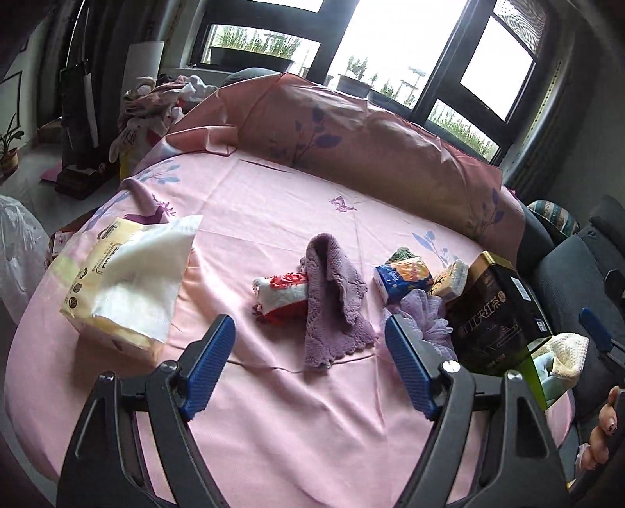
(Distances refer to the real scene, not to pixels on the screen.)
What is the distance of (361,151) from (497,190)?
0.486 metres

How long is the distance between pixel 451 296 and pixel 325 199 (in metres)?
0.292

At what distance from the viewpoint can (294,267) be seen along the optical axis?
30.6cm

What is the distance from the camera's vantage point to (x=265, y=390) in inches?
7.24

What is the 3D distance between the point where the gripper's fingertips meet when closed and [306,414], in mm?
114

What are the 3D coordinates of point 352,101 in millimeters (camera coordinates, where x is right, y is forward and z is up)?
(106, 540, 413)

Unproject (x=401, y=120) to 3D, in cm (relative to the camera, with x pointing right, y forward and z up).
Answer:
(25.2, 57.3, 38.5)

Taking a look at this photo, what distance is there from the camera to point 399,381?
23.1 centimetres

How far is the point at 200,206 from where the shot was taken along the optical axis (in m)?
0.319

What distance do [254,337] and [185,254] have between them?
97 millimetres

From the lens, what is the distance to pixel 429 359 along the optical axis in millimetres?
77

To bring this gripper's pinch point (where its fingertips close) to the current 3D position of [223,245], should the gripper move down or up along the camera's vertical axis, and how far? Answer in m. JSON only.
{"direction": "up", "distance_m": 0.048}

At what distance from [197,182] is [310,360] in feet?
1.062

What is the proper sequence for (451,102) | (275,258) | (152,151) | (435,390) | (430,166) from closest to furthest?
(435,390)
(275,258)
(152,151)
(430,166)
(451,102)

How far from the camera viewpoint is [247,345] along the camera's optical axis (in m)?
0.205

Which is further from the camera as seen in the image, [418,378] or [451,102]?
[451,102]

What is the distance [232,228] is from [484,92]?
156.5 cm

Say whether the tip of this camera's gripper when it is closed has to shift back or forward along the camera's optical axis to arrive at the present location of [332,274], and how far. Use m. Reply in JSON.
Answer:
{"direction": "forward", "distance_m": 0.110}

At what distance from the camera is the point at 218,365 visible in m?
0.091

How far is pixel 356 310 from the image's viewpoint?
27.2 centimetres

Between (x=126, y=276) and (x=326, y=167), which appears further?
(x=326, y=167)

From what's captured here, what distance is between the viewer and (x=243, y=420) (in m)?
0.156

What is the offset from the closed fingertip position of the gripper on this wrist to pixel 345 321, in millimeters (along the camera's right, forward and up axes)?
(36, 128, -38)

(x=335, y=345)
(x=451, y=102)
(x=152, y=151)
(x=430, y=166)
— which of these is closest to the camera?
(x=335, y=345)

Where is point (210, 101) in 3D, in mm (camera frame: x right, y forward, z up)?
(-238, 435, 356)

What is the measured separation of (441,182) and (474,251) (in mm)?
218

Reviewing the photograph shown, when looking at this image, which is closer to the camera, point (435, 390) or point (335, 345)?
point (435, 390)
